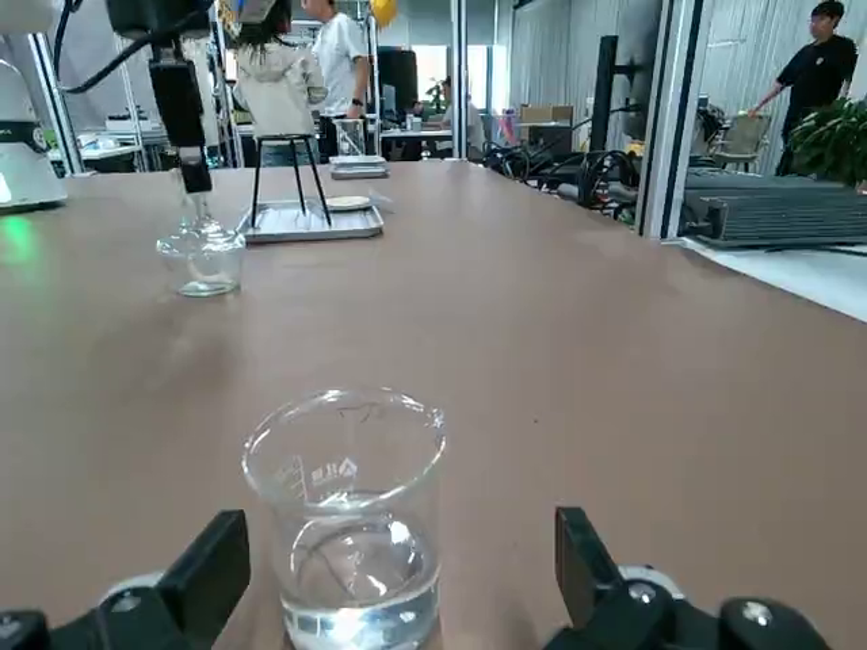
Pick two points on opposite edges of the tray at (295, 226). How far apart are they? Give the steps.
Physical size: about 20.3 cm
Opposite edges: (240, 223), (380, 216)
Size in the image = sqrt((380 - 240)^2 + (223 - 216)^2) = 140 px
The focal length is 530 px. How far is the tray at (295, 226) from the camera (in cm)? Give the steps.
Depth = focal length * physical size / size in the image = 530 * 20.3 / 140 = 76.8 cm
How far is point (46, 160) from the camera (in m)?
0.956
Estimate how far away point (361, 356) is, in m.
0.370
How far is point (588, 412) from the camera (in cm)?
29.9
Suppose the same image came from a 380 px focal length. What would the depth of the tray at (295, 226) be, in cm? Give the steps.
Depth = focal length * physical size / size in the image = 380 * 20.3 / 140 = 55.1 cm
